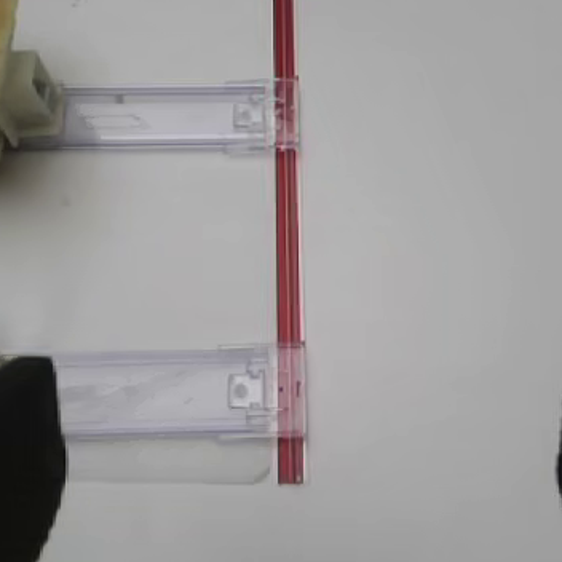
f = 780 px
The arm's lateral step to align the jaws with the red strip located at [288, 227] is 1.0 cm to the left.
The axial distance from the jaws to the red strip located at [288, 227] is 23.0 cm.
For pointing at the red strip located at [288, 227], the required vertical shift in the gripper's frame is down.
